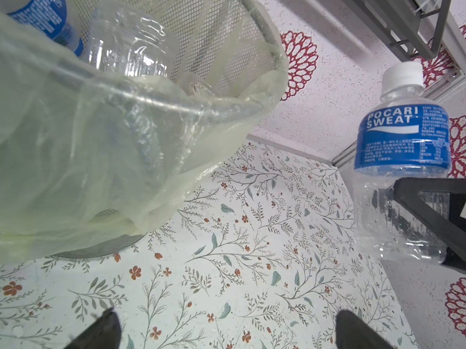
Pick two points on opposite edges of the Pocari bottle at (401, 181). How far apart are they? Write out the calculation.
Physical span ≈ 15.1 cm
Edge pixels: (397, 260), (408, 62)
Span in the image = √((408 − 397)² + (260 − 62)²) = 198 px
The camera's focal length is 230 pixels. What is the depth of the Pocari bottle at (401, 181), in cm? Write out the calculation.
Distance from the camera = focal length × physical span / span in the image = 230 × 15.1 / 198 = 17.5 cm
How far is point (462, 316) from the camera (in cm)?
56.5
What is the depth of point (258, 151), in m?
0.598
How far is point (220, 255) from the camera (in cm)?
39.7
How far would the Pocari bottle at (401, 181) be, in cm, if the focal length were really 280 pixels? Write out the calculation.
Distance from the camera = focal length × physical span / span in the image = 280 × 15.1 / 198 = 21.4 cm
